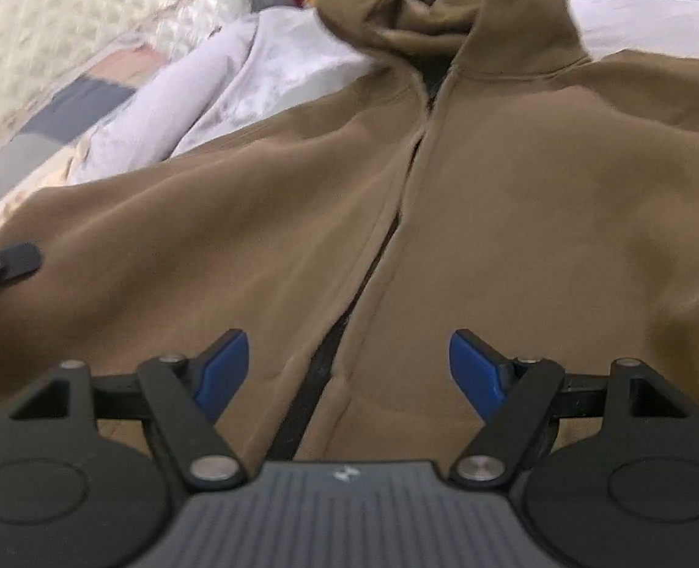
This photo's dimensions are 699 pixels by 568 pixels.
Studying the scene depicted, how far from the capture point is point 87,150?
502mm

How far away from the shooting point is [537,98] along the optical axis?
0.345m

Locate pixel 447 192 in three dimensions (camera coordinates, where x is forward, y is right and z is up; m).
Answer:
(0.318, 0.071, 0.066)

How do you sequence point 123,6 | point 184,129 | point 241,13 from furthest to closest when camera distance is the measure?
point 241,13 → point 123,6 → point 184,129

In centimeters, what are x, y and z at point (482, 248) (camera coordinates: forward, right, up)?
(27.3, 8.2, 2.1)

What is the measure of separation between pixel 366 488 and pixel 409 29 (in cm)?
47.4

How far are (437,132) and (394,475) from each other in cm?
35.6

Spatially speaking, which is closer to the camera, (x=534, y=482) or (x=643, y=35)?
(x=534, y=482)

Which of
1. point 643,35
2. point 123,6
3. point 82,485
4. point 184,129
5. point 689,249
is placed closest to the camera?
point 82,485

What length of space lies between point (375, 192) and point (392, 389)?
0.166m

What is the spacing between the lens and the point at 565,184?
27.0 cm

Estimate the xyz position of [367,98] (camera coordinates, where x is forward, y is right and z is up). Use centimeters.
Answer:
(44.8, 1.9, 19.5)

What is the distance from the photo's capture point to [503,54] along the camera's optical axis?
0.383 metres

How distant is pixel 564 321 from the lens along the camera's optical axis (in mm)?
220

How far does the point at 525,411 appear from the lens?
7.3cm

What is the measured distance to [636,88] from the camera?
29.8 centimetres

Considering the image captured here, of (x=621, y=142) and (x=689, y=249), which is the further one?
(x=621, y=142)

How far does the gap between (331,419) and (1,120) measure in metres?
0.885

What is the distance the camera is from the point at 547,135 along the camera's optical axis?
0.304 meters

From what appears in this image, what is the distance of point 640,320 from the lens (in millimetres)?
199

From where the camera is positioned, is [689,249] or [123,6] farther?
[123,6]

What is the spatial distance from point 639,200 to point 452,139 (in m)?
0.173

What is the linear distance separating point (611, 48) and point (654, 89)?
16.8 cm
